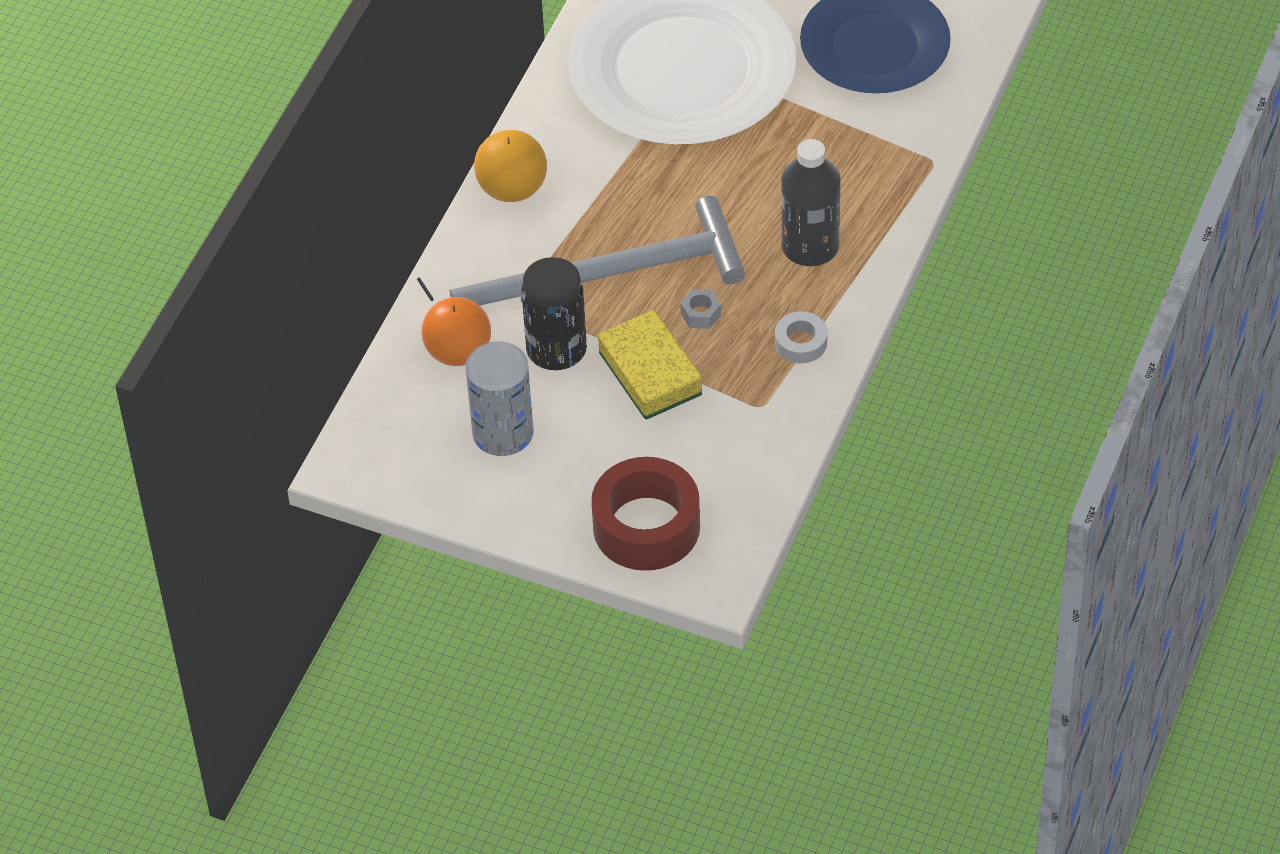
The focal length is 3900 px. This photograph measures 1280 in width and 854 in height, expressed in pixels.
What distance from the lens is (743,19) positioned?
4545mm

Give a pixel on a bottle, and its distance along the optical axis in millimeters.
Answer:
[810,206], 4247 millimeters

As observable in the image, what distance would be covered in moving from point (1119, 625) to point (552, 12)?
1.851 m

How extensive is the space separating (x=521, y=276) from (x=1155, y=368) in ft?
2.747

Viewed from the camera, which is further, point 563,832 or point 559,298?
point 563,832

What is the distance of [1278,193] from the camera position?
4280 mm

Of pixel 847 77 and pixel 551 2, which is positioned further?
pixel 551 2

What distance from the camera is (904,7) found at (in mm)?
4550

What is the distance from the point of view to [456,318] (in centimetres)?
420.9

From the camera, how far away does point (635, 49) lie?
4529mm

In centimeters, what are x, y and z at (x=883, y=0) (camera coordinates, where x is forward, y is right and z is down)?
(455.7, 28.5, -49.8)

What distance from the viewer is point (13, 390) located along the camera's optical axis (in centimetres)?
521.5

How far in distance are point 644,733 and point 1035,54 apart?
49.70 inches

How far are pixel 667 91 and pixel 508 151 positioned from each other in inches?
9.49

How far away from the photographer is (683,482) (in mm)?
4092

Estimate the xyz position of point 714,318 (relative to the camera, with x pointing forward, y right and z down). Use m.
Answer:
(4.275, 0.082, -0.119)

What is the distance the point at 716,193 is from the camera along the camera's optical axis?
4397 millimetres
